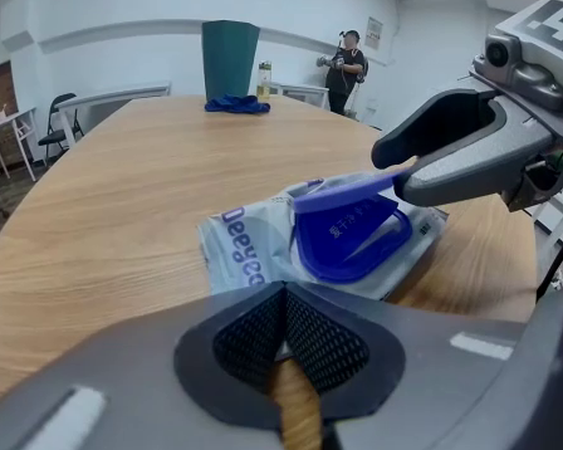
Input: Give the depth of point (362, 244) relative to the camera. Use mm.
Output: 130 mm
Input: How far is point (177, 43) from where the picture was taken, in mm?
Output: 1425 mm
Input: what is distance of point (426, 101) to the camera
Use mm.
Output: 97 mm
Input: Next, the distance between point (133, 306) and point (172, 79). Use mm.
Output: 2739 mm
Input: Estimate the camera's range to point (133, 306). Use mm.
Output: 101 mm
